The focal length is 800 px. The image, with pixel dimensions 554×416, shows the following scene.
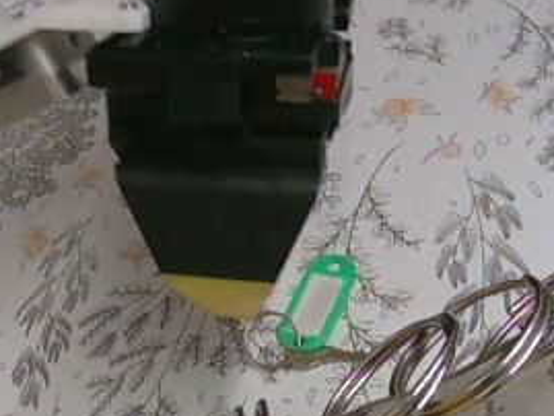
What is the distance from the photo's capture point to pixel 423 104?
391 mm

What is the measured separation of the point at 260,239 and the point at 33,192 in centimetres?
23.6

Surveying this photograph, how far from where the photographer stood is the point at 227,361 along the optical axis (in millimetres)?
323

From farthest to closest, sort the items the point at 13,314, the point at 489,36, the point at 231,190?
the point at 489,36 → the point at 13,314 → the point at 231,190

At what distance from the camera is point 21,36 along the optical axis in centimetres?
23.5

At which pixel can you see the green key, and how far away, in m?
(318, 305), 0.328 m

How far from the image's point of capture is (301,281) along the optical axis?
1.112 feet

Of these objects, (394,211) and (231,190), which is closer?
(231,190)

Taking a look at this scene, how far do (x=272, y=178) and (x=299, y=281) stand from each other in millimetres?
120

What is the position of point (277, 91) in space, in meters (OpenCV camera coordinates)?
(0.000, -0.030, 0.210)

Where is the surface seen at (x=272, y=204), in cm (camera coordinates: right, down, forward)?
(-0.2, -0.1, 22.8)

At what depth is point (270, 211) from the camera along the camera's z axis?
0.229 meters

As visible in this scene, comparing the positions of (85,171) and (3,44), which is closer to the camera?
(3,44)

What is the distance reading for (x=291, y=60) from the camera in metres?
0.204

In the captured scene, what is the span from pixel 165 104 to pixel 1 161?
0.891 feet

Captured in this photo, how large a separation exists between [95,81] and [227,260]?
66 millimetres

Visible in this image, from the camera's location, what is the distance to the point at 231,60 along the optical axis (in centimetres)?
20.3

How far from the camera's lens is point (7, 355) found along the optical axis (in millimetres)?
358
